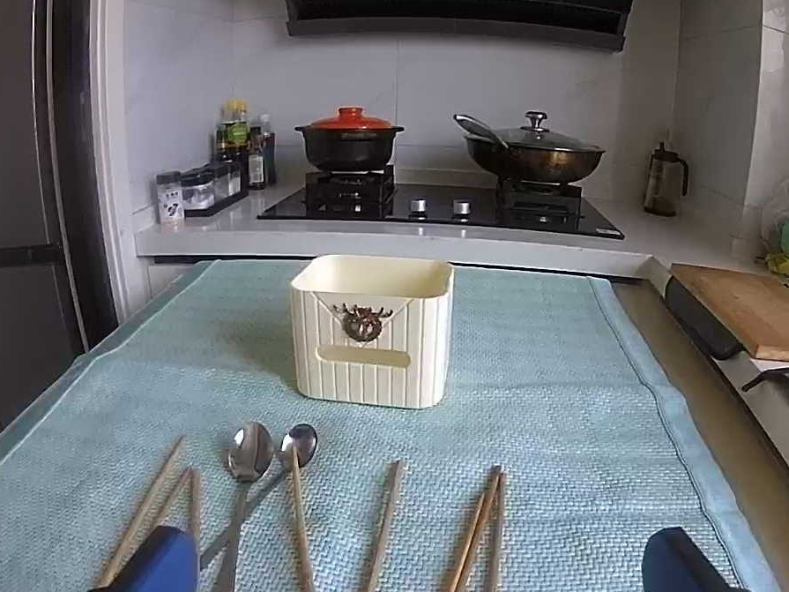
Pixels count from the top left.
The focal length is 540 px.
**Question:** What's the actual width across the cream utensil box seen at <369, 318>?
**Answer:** approx. 160mm

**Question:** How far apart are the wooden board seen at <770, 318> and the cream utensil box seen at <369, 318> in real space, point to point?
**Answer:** approx. 545mm

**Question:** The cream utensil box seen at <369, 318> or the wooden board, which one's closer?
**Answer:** the cream utensil box

